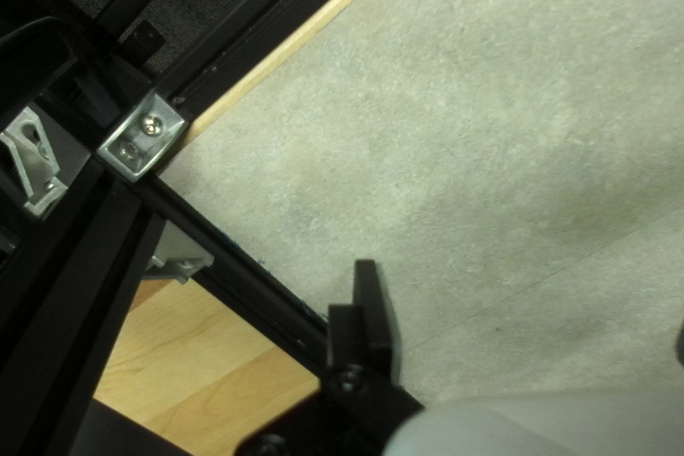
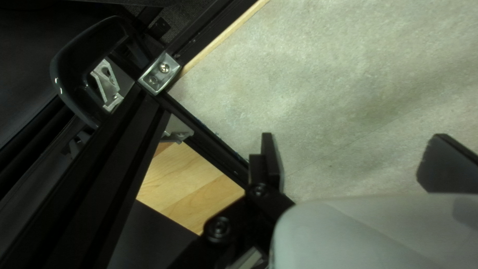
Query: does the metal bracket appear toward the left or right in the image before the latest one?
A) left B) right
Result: A
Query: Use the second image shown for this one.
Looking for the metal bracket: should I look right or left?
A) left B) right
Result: A
